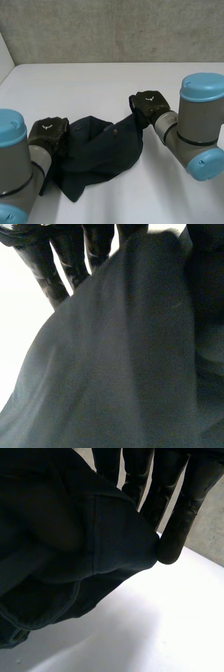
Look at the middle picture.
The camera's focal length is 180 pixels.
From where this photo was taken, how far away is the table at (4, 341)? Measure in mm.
roughly 631 millimeters
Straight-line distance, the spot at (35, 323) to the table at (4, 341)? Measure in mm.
roughly 119 millimeters
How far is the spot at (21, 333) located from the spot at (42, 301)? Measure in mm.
roughly 137 millimeters
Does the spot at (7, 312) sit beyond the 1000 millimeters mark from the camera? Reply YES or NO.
NO
